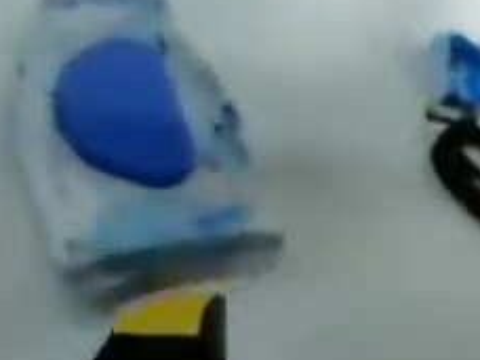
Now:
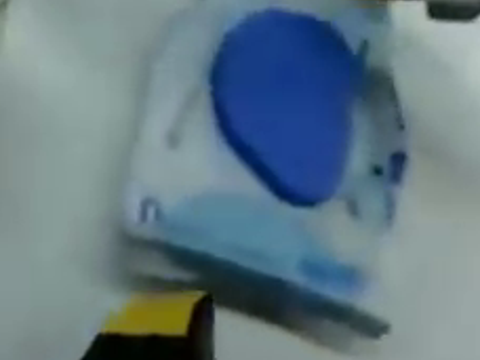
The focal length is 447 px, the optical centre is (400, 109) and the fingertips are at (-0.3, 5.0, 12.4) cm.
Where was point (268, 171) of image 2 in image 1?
[138, 173]
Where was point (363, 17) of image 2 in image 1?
[149, 16]
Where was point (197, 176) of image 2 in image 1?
[90, 205]
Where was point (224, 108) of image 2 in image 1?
[82, 146]
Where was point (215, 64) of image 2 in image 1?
[58, 118]
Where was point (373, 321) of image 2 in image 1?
[267, 237]
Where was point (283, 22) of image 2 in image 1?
[93, 55]
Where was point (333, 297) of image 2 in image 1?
[229, 235]
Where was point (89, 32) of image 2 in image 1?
out of view
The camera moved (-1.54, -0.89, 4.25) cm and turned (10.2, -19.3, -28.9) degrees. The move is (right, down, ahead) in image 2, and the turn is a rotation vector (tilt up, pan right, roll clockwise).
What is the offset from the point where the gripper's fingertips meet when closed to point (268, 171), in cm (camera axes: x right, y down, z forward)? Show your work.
Same point in image 1: (138, 173)
Lens distortion: too large to triangulate
Estimated depth ≈ 17.4 cm
Right of the camera ≈ -5.3 cm
Down from the camera ≈ 2.5 cm
Offset = (right, down, depth) - fingertips = (-5.3, 2.5, 17.4) - (-0.3, 5.0, 12.4) = (-5.0, -2.5, 5.0) cm
If I closed now, would that point be between the fingertips? no
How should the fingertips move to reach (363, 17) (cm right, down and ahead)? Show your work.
Same point in image 1: (149, 16)
Lens distortion: too large to triangulate
Estimated depth ≈ 27.2 cm
Right of the camera = (x - centre x) * depth / focal length = (363 - 400) * 27.2 / 447 = -2.3 cm
Down from the camera = (y - centre y) * depth / focal length = (17 - 109) * 27.2 / 447 = -5.6 cm
Offset = (right, down, depth) - fingertips = (-2.3, -5.6, 27.2) - (-0.3, 5.0, 12.4) = (-2.0, -10.6, 14.8) cm
If I closed now, would that point be between the fingertips? no
